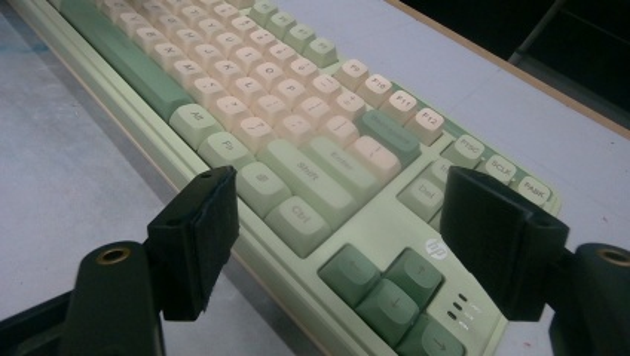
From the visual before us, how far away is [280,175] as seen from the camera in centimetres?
14.7

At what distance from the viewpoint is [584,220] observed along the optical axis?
0.23 metres

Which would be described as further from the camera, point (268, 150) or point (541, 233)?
point (268, 150)

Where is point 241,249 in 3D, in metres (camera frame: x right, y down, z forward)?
(-0.030, 0.030, 0.133)

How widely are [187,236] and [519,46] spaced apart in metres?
1.72

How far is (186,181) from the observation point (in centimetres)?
14.1

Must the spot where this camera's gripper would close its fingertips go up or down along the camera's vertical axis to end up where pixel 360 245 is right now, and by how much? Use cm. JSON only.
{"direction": "down", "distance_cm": 2.2}

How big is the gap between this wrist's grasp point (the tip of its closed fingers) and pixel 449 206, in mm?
36

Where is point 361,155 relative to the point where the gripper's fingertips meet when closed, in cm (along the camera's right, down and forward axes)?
(1.5, -1.8, 4.9)

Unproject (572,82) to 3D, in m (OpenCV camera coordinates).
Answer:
(1.075, -0.398, 1.333)

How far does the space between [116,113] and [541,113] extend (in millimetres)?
365

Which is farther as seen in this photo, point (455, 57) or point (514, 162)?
point (455, 57)

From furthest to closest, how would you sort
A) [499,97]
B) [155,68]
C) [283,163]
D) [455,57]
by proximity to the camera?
[455,57] → [499,97] → [155,68] → [283,163]

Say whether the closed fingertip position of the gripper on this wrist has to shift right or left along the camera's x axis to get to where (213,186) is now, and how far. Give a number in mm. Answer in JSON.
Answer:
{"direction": "left", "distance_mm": 35}

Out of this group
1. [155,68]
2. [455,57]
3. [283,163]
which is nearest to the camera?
[283,163]

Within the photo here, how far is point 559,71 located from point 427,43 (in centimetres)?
136.3

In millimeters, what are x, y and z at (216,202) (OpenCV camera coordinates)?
(-24, 6, 80)

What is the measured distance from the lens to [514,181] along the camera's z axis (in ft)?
0.57

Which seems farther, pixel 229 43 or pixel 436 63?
pixel 436 63

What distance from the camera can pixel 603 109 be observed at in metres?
1.31

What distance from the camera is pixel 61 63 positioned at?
196 mm

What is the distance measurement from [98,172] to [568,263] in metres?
0.18

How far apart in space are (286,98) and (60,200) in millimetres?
116

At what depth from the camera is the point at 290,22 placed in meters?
0.22

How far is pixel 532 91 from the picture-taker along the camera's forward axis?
35.2 cm

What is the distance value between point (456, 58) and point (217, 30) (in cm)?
27.2

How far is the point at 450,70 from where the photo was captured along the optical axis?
1.095 feet
